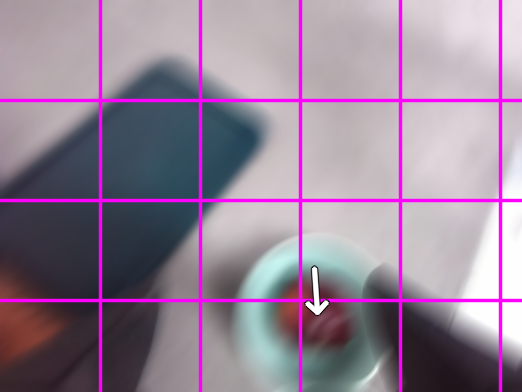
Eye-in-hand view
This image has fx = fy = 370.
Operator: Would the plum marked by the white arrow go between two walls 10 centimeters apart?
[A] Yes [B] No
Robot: [A]
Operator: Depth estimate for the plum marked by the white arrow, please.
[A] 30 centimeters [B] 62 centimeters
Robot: [A]
